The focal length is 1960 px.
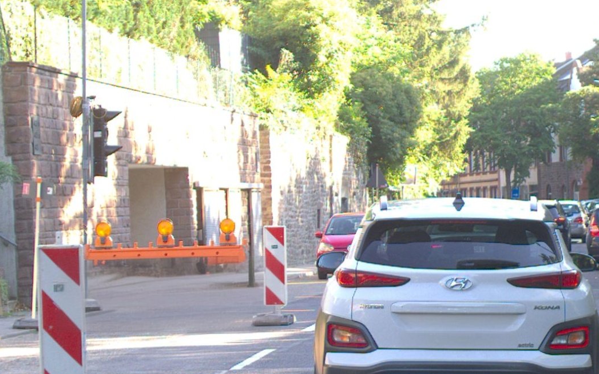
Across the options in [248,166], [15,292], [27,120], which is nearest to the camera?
[15,292]

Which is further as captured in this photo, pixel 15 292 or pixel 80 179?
pixel 80 179

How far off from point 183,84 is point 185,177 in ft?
9.88

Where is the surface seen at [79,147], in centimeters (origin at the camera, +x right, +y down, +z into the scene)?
(-362, -65, 3255)

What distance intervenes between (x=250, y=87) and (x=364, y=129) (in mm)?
13169

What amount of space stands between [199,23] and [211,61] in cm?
264

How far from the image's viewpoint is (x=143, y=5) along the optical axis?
40.8 metres

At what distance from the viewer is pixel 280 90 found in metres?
52.1

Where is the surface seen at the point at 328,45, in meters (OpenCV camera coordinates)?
(0.81, -3.98, 55.62)

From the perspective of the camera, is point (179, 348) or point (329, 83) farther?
point (329, 83)

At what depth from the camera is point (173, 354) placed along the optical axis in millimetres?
20430

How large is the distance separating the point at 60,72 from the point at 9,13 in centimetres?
167

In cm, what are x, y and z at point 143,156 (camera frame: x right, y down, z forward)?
(-288, -57, 3651)

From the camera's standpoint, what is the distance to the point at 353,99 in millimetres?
63560

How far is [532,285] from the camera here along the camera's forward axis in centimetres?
1147

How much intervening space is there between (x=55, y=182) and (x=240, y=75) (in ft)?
84.2

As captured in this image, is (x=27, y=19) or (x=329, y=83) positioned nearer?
(x=27, y=19)

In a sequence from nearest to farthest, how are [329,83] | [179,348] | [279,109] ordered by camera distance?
1. [179,348]
2. [279,109]
3. [329,83]

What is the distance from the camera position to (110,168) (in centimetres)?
3198

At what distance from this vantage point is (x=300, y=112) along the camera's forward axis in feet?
172

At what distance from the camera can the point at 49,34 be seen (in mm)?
34219

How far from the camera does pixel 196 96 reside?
4086cm

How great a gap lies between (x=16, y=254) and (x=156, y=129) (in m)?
7.15
